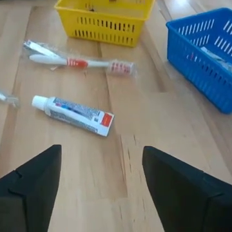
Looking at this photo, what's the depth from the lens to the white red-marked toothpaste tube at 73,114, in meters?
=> About 0.252 meters.
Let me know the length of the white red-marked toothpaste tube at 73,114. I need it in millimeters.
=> close to 102 millimeters
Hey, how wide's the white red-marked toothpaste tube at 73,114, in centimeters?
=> 2.6 centimeters, roughly.
